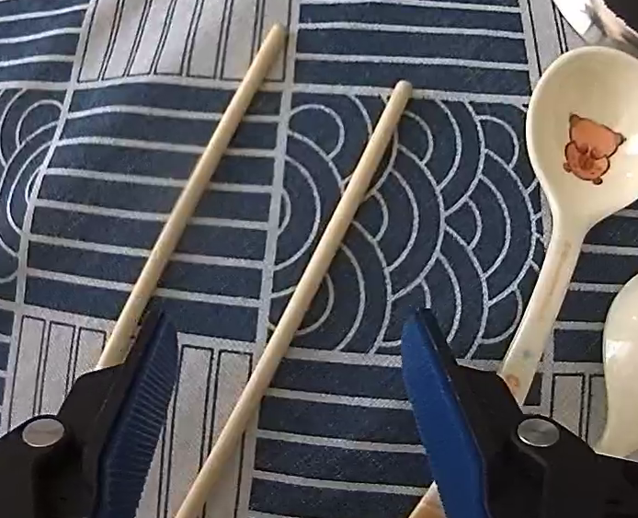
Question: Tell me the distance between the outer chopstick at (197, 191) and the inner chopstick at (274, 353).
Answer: Roughly 5.0 cm.

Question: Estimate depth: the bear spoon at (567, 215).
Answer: Somewhere near 13.5 cm.

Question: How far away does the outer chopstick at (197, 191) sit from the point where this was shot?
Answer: Roughly 15.4 cm.

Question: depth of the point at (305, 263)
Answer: That's 14.8 cm.

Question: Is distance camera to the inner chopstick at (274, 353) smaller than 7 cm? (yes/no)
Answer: no

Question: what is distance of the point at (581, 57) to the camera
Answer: Somewhere near 13.5 cm.

